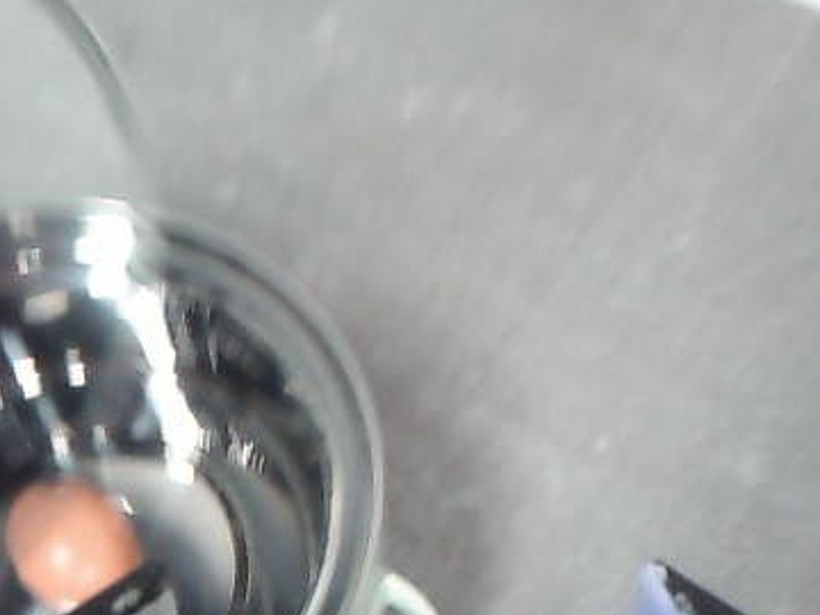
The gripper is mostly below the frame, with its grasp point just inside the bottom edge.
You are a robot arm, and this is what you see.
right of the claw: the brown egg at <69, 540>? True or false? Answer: False
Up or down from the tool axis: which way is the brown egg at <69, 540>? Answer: Move down.
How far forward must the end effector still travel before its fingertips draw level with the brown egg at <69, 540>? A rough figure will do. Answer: 0.22 m from the fingertips.
